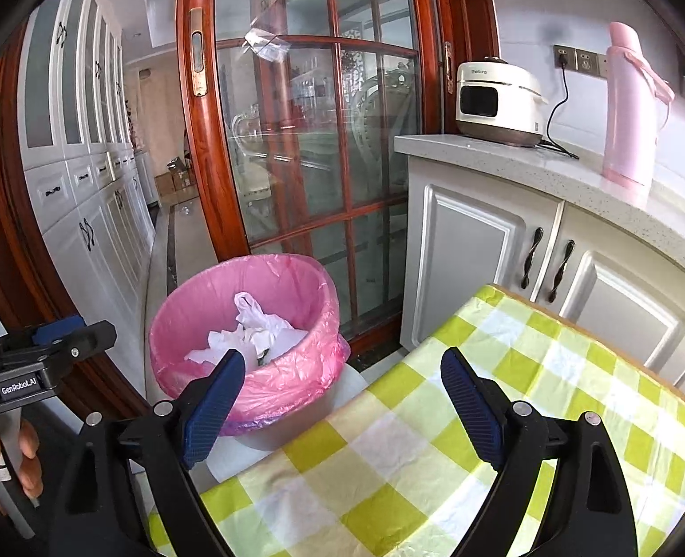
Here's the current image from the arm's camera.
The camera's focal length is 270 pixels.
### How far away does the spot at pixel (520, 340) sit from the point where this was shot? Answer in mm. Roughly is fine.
305 millimetres

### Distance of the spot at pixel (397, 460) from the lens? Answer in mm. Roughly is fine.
211 millimetres

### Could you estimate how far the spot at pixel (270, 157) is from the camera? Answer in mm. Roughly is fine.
582 millimetres

